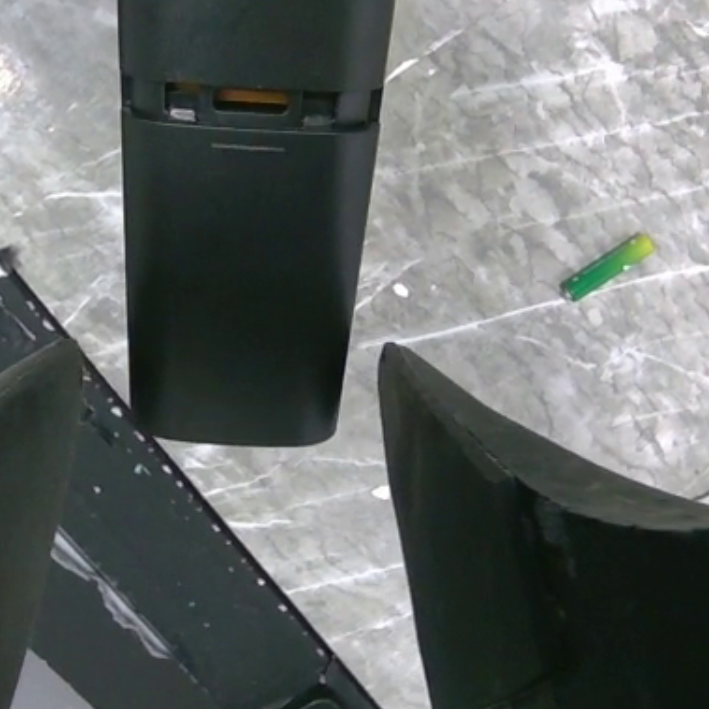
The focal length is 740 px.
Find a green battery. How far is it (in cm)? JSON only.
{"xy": [638, 247], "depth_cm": 33.5}
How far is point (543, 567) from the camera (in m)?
0.064
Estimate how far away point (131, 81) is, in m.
0.108
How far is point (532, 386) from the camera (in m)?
0.359
